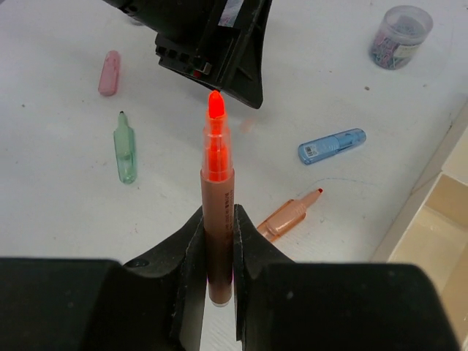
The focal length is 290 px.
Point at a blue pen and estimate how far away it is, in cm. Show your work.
Pixel: (324, 148)
Edge pixels: (299, 156), (364, 132)
Apparent size = sqrt((364 - 299)^2 + (156 - 132)^2) = 69 px
Actual size ≈ 8.7 cm
Depth = focal length * actual size / apparent size = 290 * 8.7 / 69 = 36.6 cm
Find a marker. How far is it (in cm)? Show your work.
Pixel: (216, 175)
Edge pixels: (202, 198), (232, 198)
Apparent size = 232 - 202 = 30 px
Actual size ≈ 1.0 cm
Depth = focal length * actual size / apparent size = 290 * 1.0 / 30 = 9.7 cm
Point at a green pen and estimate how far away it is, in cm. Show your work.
Pixel: (124, 135)
Edge pixels: (115, 148), (135, 147)
Apparent size = sqrt((135 - 115)^2 + (148 - 147)^2) = 20 px
Actual size ≈ 2.6 cm
Depth = focal length * actual size / apparent size = 290 * 2.6 / 20 = 37.7 cm
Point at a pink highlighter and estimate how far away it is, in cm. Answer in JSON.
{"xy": [111, 69], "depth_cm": 45.0}
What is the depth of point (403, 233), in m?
0.250
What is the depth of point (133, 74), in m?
0.454
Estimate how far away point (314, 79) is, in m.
0.405
